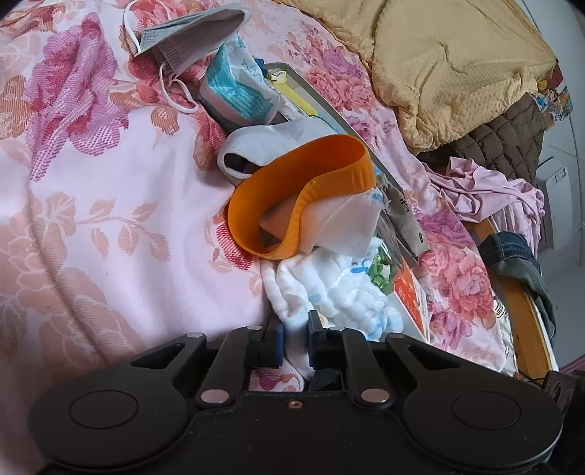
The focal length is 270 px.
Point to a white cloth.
(322,292)
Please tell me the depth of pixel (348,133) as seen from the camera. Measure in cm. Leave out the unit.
49.5
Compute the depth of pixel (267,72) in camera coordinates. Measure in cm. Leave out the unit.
35.5
